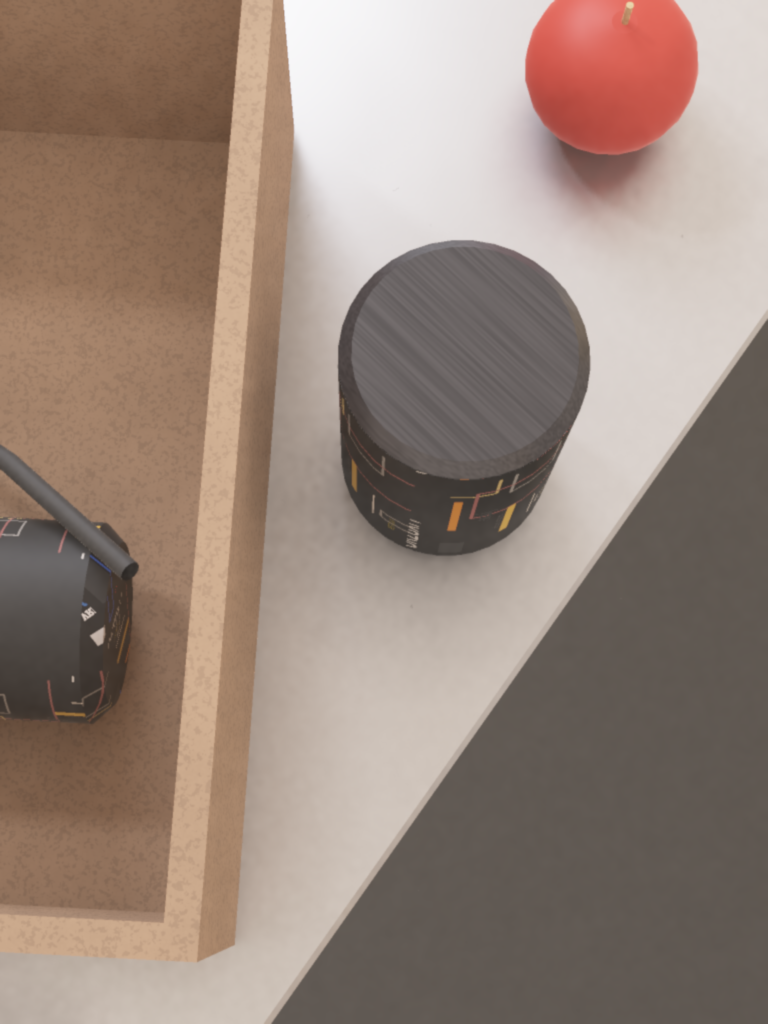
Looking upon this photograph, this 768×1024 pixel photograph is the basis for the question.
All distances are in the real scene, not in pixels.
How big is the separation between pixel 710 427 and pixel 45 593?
1063 millimetres

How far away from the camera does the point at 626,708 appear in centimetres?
135.9

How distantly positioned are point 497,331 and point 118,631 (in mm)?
159

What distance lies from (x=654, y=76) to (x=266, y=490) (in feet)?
0.650

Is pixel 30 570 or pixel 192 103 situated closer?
pixel 30 570

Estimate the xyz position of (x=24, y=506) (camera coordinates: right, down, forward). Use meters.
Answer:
(-0.127, -0.002, 0.527)

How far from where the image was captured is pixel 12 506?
0.527 m

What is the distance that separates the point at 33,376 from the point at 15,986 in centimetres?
21.1

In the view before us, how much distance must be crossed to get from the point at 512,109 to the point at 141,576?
8.98 inches

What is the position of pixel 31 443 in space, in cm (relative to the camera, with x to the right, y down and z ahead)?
(-12.6, -2.5, 53.3)

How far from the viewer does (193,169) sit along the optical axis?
56.1 centimetres

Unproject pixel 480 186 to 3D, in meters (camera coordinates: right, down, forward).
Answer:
(0.037, -0.123, 0.564)

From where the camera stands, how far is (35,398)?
21.15 inches

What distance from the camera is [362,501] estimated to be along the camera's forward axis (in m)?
0.508

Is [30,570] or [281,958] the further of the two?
[281,958]

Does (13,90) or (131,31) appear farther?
(13,90)

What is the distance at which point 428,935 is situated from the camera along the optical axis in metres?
1.307

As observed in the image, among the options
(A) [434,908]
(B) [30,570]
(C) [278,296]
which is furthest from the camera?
(A) [434,908]

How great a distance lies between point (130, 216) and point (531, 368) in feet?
0.650

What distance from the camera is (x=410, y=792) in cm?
50.8

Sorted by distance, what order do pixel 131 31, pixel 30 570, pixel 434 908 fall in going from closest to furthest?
pixel 30 570 < pixel 131 31 < pixel 434 908

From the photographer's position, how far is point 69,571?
1.499 ft

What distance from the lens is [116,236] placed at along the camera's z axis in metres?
0.553
